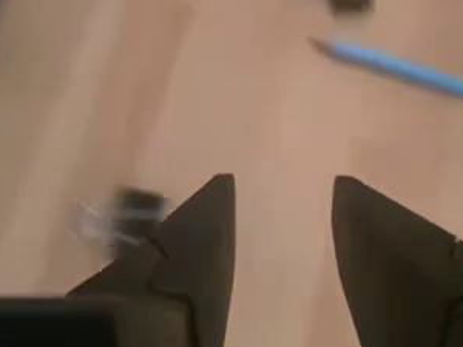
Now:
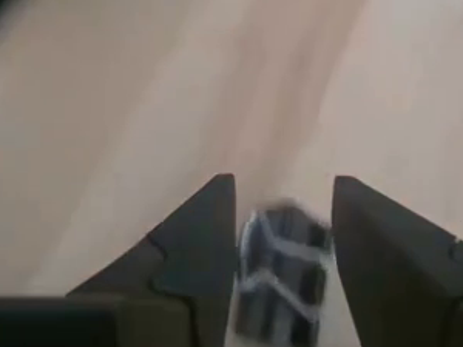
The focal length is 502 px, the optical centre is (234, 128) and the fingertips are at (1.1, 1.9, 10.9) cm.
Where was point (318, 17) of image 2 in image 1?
[153, 54]
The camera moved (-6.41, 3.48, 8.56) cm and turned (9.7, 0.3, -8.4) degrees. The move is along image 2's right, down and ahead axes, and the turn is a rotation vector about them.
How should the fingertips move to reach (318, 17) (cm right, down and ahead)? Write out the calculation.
Same point in image 1: (153, 54)
Lens distortion: small
With the camera's turn undone = (153, 54) rotated by (-9.7, -0.3, 8.4) degrees = (157, 128)
Parallax in x = 157 - 318 = -161 px
Pixels from centre = 157 - 234 = -77 px
Depth = (focal length * move right - pixels from centre * move ahead) / parallax = (502 * (-6.41) - (-77) * 8.56) / (-161) = (-3217.82 - (-659.12)) / (-161) = -2558.7 / (-161) = 15.9 cm
Right of the camera = (x - centre x) * depth / focal length = (318 - 234) * 15.9 / 502 = 2.7 cm
Down from the camera = (y - centre y) * depth / focal length = (17 - 128) * 15.9 / 502 = -3.5 cm
From the fingertips = (right, down, depth) - fingertips = (2.7, -3.5, 15.9) - (1.1, 1.9, 10.9) = (1.6, -5.4, 5.0) cm
Between the fingers? no
